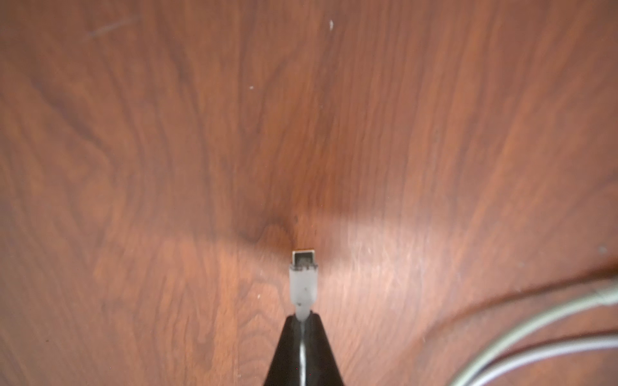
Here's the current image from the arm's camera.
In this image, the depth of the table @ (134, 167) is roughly 0.10 m.
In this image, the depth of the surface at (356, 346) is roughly 0.13 m.
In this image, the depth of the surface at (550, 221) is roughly 0.09 m.
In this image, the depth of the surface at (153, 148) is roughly 0.09 m.
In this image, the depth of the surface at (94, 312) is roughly 0.13 m.
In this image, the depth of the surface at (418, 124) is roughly 0.08 m.
